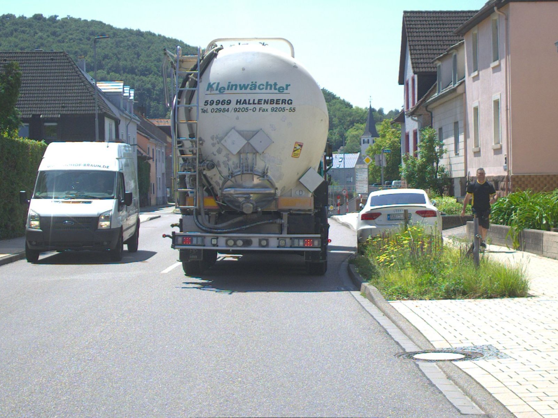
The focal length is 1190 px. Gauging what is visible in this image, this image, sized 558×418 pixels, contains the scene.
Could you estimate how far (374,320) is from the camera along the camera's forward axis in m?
13.6

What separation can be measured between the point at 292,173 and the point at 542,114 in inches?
890

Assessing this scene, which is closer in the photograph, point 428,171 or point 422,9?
point 428,171

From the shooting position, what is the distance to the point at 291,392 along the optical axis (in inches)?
349

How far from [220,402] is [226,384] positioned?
2.56 feet

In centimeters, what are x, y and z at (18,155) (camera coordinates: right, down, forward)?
(-707, -143, 3243)

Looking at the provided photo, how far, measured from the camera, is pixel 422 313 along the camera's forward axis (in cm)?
1387

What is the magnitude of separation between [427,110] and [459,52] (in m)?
7.46

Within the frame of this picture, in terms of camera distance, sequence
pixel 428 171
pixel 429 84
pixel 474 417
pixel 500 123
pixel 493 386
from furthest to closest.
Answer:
pixel 429 84 → pixel 428 171 → pixel 500 123 → pixel 493 386 → pixel 474 417

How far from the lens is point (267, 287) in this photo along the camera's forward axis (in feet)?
59.6

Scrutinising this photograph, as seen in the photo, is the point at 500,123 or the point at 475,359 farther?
the point at 500,123

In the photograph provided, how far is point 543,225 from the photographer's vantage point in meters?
24.8

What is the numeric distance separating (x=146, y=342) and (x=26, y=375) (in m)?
2.20

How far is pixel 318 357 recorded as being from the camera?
10684 mm

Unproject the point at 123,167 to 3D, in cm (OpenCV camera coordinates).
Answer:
(-338, -90, 2603)

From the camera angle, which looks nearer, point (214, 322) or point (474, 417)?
point (474, 417)

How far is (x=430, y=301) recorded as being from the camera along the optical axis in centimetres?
1523

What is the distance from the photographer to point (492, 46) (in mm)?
44061

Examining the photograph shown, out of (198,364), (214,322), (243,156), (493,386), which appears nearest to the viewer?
(493,386)

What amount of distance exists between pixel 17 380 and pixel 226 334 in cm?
340

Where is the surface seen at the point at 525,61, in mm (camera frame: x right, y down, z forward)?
(8068, -4810, 39059)

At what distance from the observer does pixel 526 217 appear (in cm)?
2499

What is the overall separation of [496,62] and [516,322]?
31.6 metres
